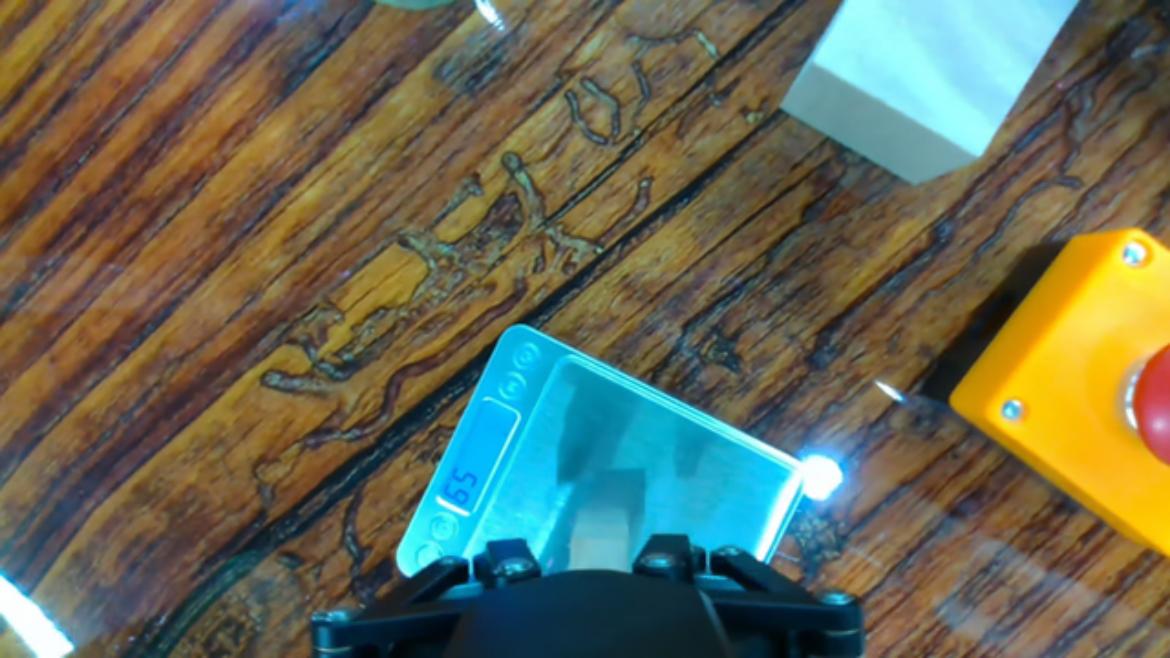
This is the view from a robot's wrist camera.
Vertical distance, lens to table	0.311 meters
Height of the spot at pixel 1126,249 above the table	0.060 meters
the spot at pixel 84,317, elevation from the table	0.000 meters
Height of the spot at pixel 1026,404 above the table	0.062 meters
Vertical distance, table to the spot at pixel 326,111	0.000 meters
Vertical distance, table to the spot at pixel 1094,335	0.063 meters
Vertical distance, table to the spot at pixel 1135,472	0.063 meters
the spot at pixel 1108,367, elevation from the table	0.064 meters
